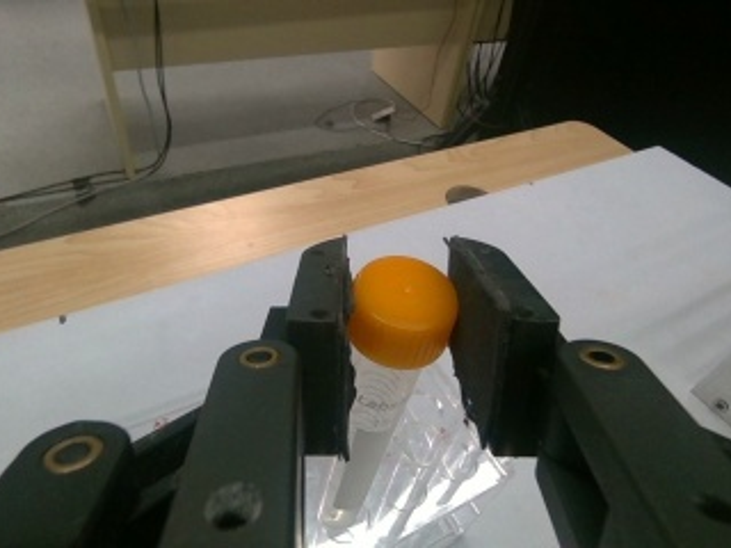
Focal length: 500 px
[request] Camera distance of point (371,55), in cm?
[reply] I'd say 231.9 cm.
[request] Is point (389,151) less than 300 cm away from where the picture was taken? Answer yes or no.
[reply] yes
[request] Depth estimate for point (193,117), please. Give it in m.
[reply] Around 1.821 m.
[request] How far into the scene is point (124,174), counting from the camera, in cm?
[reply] Roughly 151.6 cm.
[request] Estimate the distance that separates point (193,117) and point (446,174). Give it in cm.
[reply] Approximately 158.0 cm.
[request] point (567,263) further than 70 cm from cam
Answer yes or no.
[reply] no
